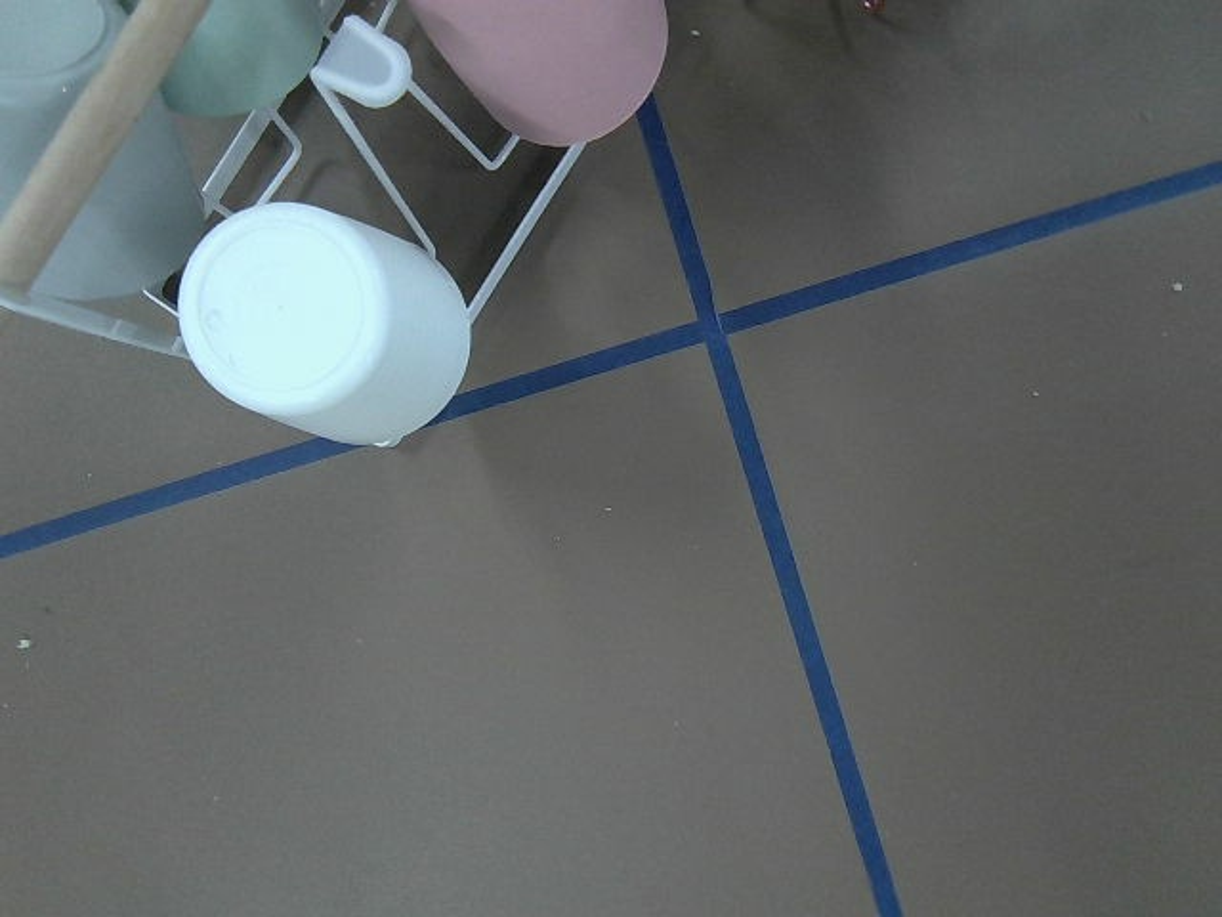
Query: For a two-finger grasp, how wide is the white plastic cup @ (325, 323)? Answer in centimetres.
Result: 5.8
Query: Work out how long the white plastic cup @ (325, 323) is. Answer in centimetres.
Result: 8.9
